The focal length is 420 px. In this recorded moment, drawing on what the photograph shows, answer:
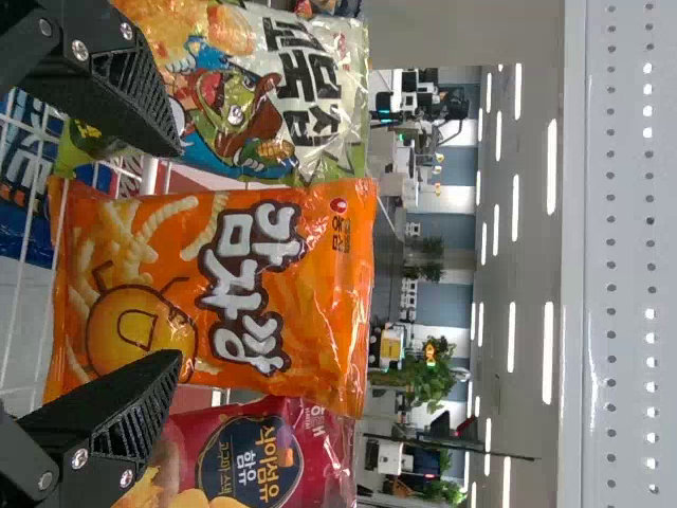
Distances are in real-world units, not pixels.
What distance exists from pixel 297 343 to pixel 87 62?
0.203 m

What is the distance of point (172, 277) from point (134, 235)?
40 millimetres

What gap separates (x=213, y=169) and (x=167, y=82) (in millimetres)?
63

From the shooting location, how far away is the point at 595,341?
28.2 cm

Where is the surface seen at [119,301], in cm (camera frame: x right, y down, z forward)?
(-14.2, 3.1, 26.2)

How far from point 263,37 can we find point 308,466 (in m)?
0.309

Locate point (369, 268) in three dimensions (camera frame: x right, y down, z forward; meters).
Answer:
(0.019, 0.012, 0.301)

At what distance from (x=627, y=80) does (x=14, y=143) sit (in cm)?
45.6

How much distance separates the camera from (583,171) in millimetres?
298

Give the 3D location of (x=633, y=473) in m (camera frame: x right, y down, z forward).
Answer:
(0.187, 0.144, 0.267)

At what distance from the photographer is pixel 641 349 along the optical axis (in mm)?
277

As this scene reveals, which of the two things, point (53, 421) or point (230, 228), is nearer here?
point (53, 421)

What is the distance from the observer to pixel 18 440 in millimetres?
74

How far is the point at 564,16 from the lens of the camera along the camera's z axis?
315 millimetres

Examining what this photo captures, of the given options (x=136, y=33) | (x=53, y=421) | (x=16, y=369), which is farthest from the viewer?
(x=16, y=369)

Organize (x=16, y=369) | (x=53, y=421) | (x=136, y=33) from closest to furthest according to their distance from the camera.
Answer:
(x=53, y=421) → (x=136, y=33) → (x=16, y=369)

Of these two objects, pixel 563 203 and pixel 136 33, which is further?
pixel 563 203

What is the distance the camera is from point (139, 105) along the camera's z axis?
0.419ft

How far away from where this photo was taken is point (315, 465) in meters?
0.293

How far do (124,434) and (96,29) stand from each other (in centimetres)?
10.8

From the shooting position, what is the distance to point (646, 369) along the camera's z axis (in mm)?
274

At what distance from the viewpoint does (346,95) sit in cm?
33.1
